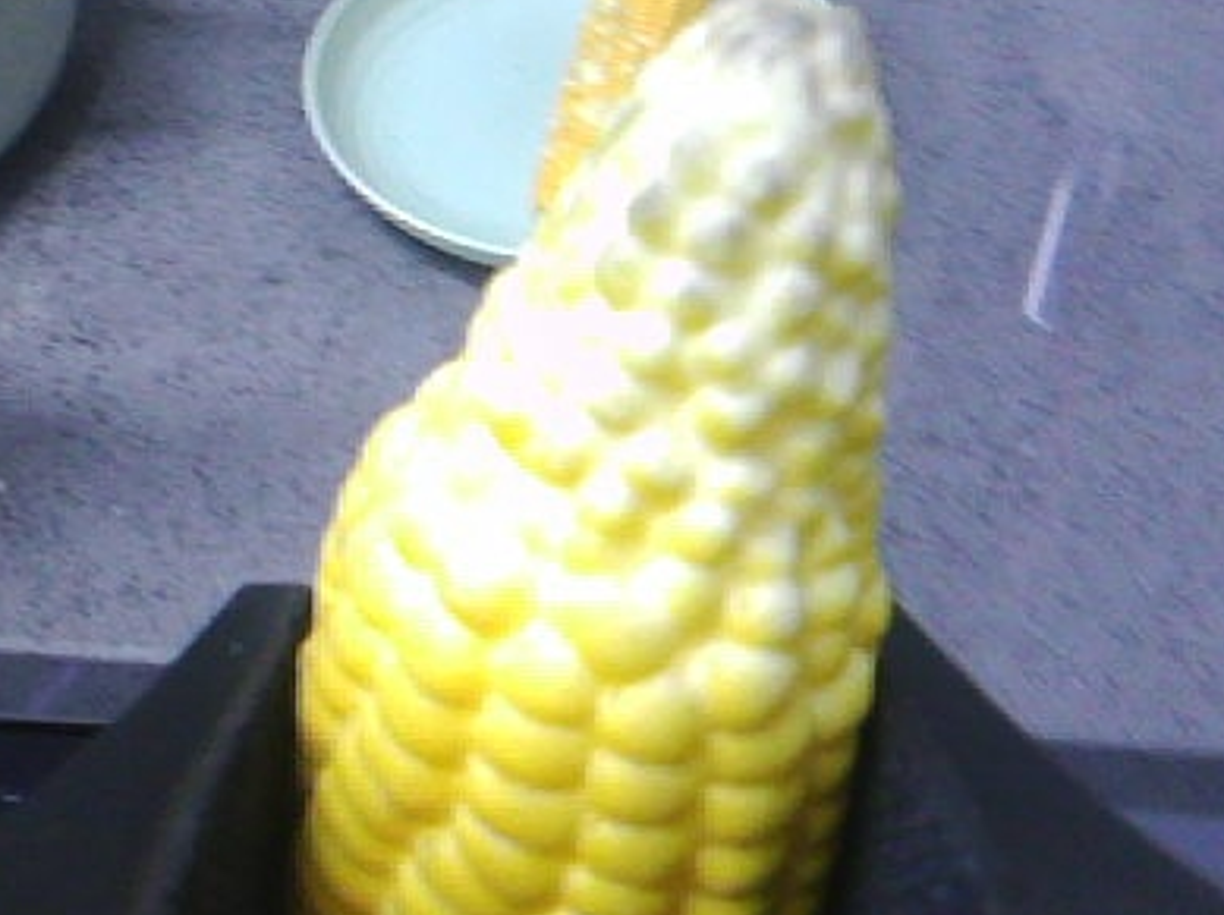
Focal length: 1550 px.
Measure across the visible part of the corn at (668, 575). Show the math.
Actual size ≈ 3.7 cm
Endpoints: (329, 534), (888, 602)
Size in pixels = √((888 - 329)² + (602 - 534)²) = 563 px
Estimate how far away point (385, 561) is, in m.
0.098
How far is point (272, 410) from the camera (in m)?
0.490
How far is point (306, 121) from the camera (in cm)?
58.5
